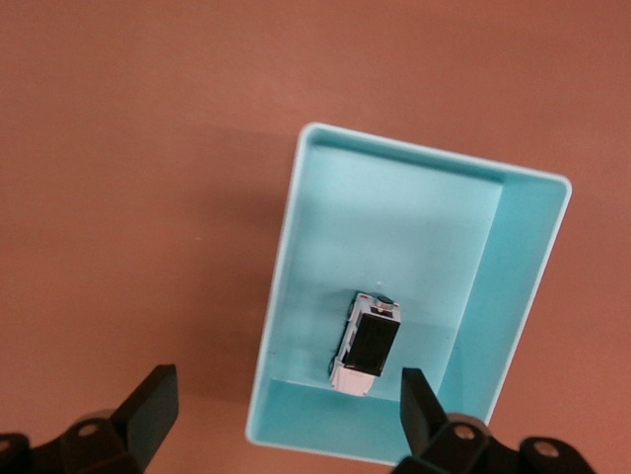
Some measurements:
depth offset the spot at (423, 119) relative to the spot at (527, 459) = 31.7 cm
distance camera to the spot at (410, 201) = 42.8 cm
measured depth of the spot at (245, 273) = 44.9 cm
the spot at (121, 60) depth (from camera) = 39.3 cm
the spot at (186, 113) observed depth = 40.6 cm
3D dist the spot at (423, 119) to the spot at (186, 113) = 25.4 cm
